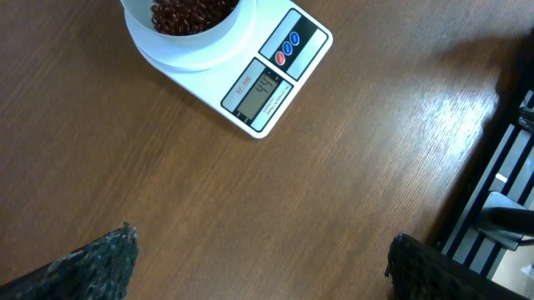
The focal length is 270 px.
the scale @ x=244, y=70 offset from gripper (L/R): 26 millimeters left
the scale ahead of fingertips along the tool axis: 241 millimeters
Wrist image vertical direction from the gripper axis for the scale: up
